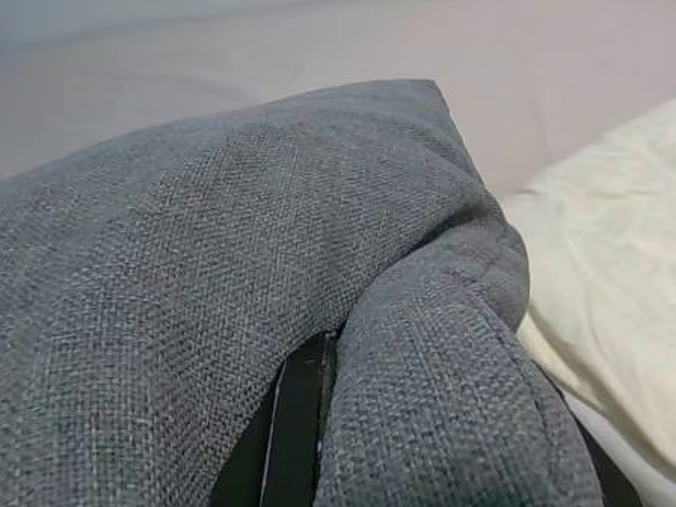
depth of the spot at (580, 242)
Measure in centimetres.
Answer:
~42.3 centimetres
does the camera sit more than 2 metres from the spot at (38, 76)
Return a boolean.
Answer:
false
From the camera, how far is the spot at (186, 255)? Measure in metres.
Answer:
~0.099 metres
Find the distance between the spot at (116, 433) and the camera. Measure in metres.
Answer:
~0.073 metres
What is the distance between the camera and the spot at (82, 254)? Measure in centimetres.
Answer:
~9.7 centimetres
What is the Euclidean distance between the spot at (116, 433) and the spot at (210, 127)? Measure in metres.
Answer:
~0.079 metres
